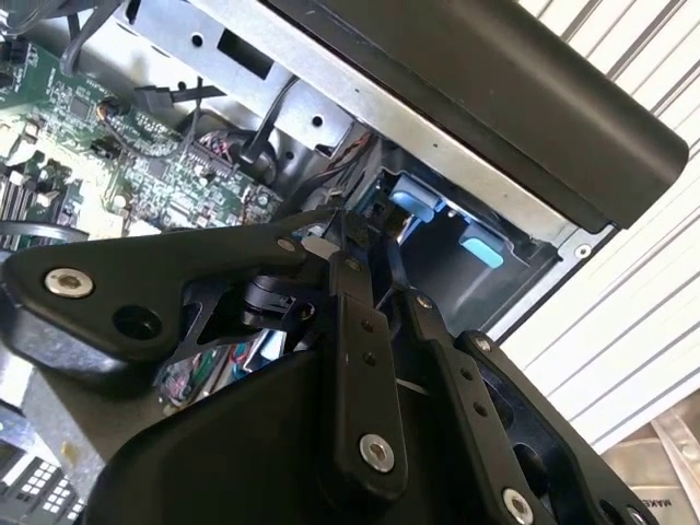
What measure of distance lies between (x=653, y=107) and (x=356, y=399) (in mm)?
305

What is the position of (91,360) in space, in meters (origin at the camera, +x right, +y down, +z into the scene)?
(-0.038, 0.014, 0.063)

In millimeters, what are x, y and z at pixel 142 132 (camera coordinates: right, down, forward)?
(-136, -85, 284)

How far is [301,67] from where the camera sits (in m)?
0.122

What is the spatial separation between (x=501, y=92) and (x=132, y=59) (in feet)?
0.824

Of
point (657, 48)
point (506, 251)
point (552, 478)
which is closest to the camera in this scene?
point (552, 478)

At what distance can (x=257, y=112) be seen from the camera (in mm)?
196

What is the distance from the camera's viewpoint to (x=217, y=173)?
292 mm

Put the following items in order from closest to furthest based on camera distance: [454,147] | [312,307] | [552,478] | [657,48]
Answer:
[552,478]
[312,307]
[454,147]
[657,48]

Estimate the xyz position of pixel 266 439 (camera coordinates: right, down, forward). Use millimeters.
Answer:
(-13, 27, 66)

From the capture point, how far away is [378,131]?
129 mm

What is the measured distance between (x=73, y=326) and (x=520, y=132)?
0.119 m

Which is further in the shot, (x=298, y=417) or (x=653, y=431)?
(x=653, y=431)

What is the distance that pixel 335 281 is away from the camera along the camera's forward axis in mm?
108

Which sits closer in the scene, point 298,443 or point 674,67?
point 298,443

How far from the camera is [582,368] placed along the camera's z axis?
37.1cm

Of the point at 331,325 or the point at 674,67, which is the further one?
the point at 674,67

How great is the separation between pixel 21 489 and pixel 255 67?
362mm

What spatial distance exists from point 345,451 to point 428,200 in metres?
0.104

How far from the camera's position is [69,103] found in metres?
0.279

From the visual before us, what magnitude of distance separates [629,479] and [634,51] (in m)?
0.526

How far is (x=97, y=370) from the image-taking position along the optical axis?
63 millimetres

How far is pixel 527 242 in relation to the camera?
15.5 centimetres
